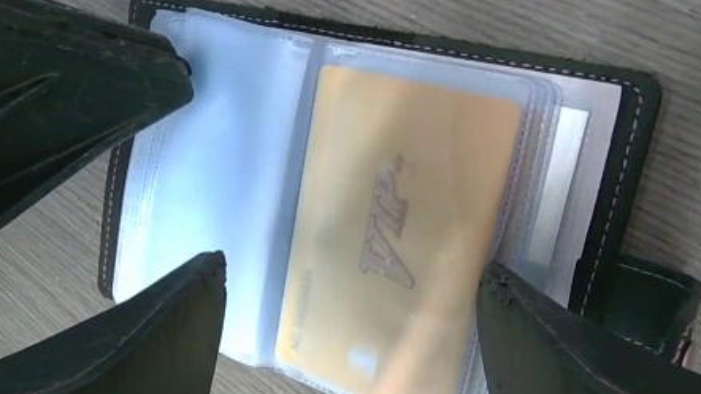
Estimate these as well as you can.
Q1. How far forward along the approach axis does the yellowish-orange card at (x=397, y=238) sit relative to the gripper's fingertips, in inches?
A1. 0.4 inches

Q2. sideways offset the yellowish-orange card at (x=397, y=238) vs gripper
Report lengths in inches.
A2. 0.5 inches to the right

